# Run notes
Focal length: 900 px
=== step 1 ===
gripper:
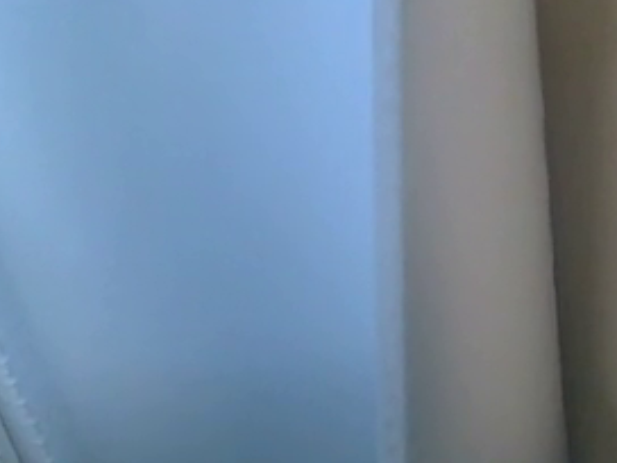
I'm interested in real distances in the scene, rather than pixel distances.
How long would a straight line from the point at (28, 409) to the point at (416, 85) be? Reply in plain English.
The estimated distance from the point at (416, 85) to the point at (28, 409) is 5.1 centimeters.
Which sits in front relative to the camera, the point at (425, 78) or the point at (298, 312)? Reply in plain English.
Checking the point at (425, 78) against the point at (298, 312), the one with less depth is the point at (425, 78).
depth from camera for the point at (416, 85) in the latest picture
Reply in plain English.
Seen from the camera, the point at (416, 85) in the latest picture lies at a depth of 6.3 centimeters.
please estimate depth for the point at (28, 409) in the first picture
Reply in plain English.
The range from the camera to the point at (28, 409) in the first picture is 8.8 centimeters.
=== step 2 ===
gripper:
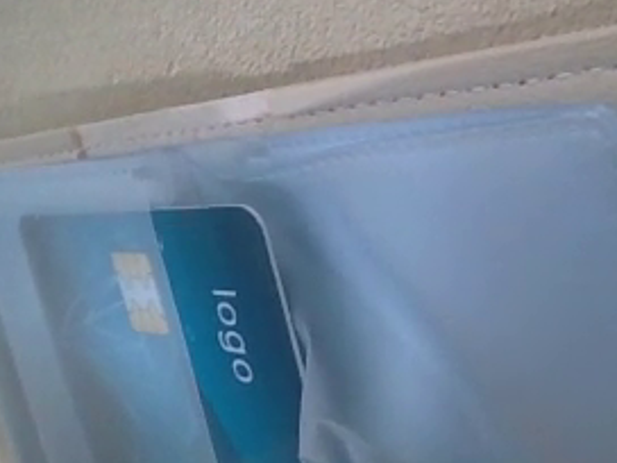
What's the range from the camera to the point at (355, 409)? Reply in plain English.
The point at (355, 409) is at a depth of 10.5 centimeters.
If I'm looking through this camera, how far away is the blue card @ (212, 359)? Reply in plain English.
Looking through the camera, the blue card @ (212, 359) is about 11.1 centimeters away.
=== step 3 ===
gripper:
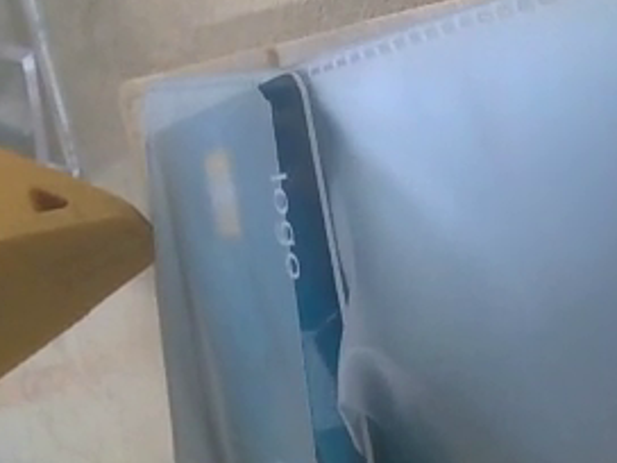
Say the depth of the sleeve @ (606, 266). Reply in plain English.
The range from the camera to the sleeve @ (606, 266) is 7.0 centimeters.
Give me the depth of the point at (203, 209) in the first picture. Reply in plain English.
Seen from the camera, the point at (203, 209) in the first picture lies at a depth of 8.1 centimeters.
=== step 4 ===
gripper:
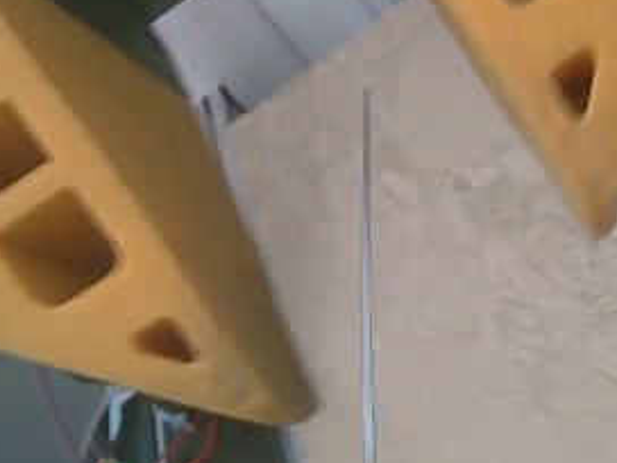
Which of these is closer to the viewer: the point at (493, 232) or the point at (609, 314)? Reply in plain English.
Comparing how far the point at (493, 232) and the point at (609, 314) are from the camera, the nearer is the point at (609, 314).
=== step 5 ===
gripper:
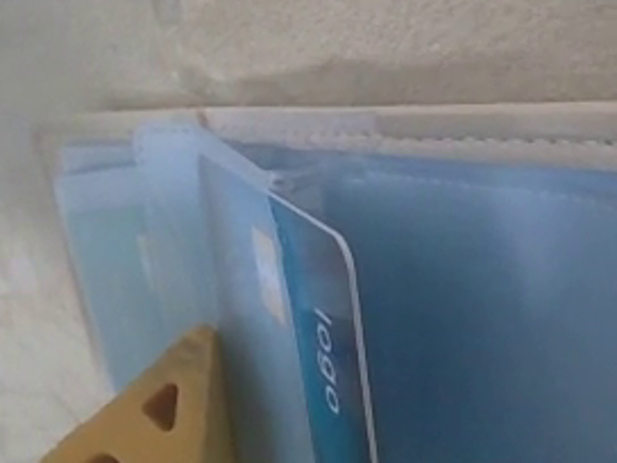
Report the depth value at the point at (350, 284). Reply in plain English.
The estimated depth of the point at (350, 284) from the camera is 9.6 centimeters.
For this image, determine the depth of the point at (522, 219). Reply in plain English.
Relative to the camera, the point at (522, 219) sits at a depth of 8.4 centimeters.
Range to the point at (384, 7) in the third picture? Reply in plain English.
The camera is separated from the point at (384, 7) in the third picture by 9.5 centimeters.
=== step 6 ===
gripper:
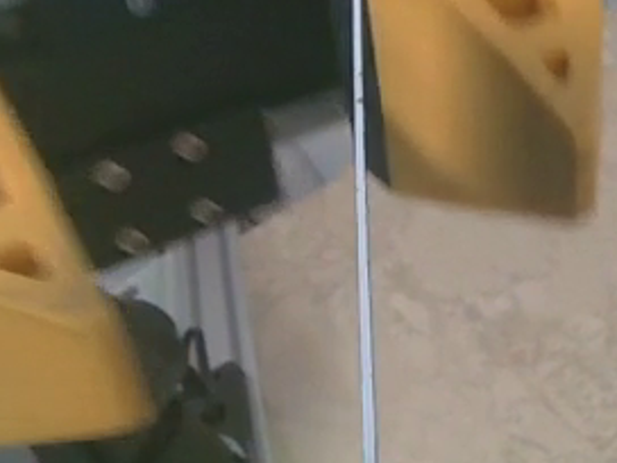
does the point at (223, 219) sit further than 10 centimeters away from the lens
yes
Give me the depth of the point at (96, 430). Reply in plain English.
From the lens, the point at (96, 430) is about 10.1 centimeters away.
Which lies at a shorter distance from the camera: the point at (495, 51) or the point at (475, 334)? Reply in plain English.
Looking at the point at (495, 51) and the point at (475, 334), the camera sits closer to the point at (495, 51).
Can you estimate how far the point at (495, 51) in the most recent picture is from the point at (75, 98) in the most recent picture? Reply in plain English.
Taking depth into account, the point at (75, 98) in the most recent picture and the point at (495, 51) in the most recent picture are 7.7 centimeters apart.
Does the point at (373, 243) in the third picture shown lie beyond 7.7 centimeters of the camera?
yes
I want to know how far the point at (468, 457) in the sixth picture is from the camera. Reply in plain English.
The range from the camera to the point at (468, 457) in the sixth picture is 44.8 centimeters.
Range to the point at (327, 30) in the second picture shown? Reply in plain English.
The point at (327, 30) in the second picture shown appears at a camera distance of 9.5 centimeters.
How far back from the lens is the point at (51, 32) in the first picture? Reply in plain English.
Relative to the camera, the point at (51, 32) in the first picture sits at a depth of 7.8 centimeters.
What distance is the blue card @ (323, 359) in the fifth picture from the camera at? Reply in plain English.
In camera coordinates, the blue card @ (323, 359) in the fifth picture has a depth of 10.0 centimeters.
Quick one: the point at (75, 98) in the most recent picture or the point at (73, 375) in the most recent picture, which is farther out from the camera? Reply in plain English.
Seen from the camera, of the point at (73, 375) in the most recent picture and the point at (75, 98) in the most recent picture the further one is the point at (75, 98) in the most recent picture.
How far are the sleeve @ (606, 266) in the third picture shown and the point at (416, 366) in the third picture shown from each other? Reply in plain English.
A string stretched from the sleeve @ (606, 266) in the third picture shown to the point at (416, 366) in the third picture shown would measure 3.0 centimeters.
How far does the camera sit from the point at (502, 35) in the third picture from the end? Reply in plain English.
The distance from the camera to the point at (502, 35) in the third picture from the end is 8.5 centimeters.
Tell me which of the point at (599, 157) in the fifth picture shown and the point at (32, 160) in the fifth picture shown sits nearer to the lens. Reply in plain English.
Checking the point at (599, 157) in the fifth picture shown against the point at (32, 160) in the fifth picture shown, the one with less depth is the point at (599, 157) in the fifth picture shown.
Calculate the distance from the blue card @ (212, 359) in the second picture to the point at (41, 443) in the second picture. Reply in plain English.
Taking depth into account, the blue card @ (212, 359) in the second picture and the point at (41, 443) in the second picture are 7.2 centimeters apart.
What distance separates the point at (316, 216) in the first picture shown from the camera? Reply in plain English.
Measured from the camera, the point at (316, 216) in the first picture shown is 8.0 centimeters away.
